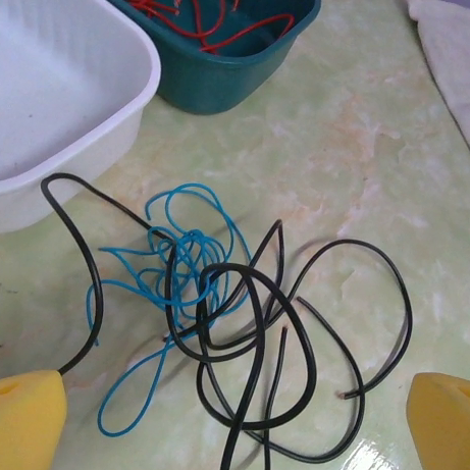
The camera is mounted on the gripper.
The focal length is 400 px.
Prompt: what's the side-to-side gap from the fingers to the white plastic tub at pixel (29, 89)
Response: Left by 15.0 cm

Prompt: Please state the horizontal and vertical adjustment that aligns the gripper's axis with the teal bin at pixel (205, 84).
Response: Left by 2.4 cm, up by 3.3 cm

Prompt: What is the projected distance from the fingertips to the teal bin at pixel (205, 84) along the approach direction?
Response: Approx. 22.7 cm

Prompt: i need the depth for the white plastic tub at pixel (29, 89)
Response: Approx. 28.3 cm

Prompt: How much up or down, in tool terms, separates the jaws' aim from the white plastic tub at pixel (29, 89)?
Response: Up by 3.0 cm

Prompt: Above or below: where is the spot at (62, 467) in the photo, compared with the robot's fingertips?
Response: Below

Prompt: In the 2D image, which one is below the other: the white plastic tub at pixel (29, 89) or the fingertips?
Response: The fingertips

